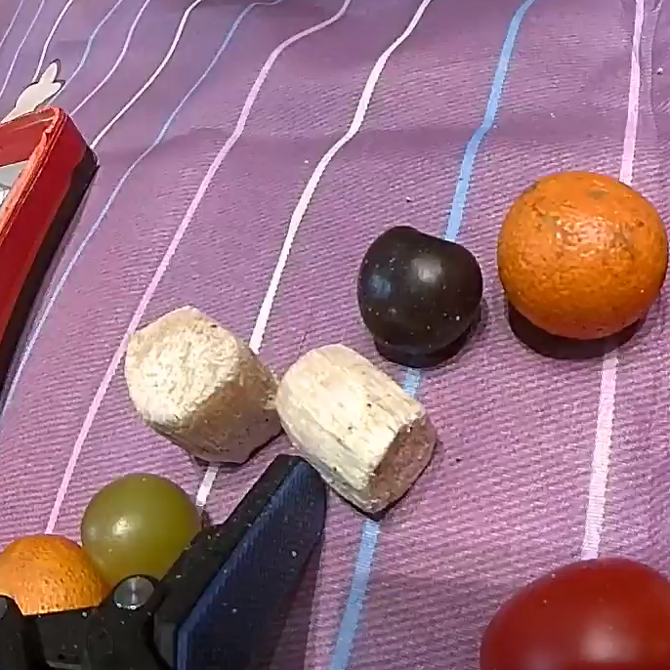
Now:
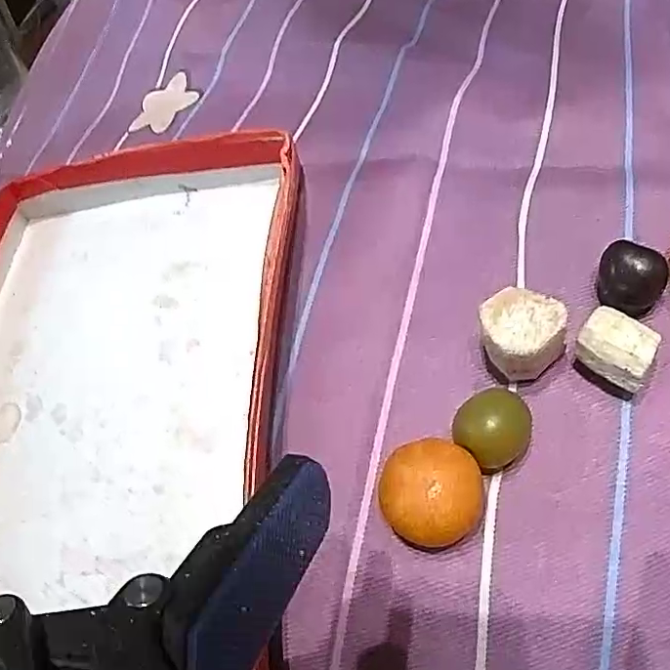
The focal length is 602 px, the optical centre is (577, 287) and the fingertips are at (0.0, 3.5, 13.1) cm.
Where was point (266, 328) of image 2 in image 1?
out of view
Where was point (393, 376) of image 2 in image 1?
[85, 430]
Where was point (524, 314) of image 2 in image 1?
[177, 353]
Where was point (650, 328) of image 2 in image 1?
[412, 391]
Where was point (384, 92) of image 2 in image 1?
[212, 58]
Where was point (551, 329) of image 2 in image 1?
[207, 382]
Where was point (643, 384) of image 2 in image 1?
[380, 499]
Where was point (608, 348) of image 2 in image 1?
[308, 424]
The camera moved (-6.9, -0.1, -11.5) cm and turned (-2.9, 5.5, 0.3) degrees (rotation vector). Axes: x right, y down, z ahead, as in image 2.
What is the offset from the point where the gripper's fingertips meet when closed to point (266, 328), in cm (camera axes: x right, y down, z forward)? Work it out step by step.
In image 1: out of view, so can't triangulate
Depth ≈ 19.6 cm
Right of the camera ≈ -11.2 cm
Down from the camera ≈ 1.5 cm
From the fingertips = (right, down, depth) - fingertips = (-11.2, 1.5, 19.6) - (0.0, 3.5, 13.1) = (-11.2, -2.0, 6.5) cm
Between the fingers? no
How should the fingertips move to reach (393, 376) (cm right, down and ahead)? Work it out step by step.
In image 1: (85, 430)
Lens distortion: too large to triangulate
Depth ≈ 21.8 cm
Right of the camera ≈ -7.0 cm
Down from the camera ≈ 3.4 cm
From the fingertips = (right, down, depth) - fingertips = (-7.0, 3.4, 21.8) - (0.0, 3.5, 13.1) = (-7.0, -0.1, 8.7) cm
Between the fingers? no
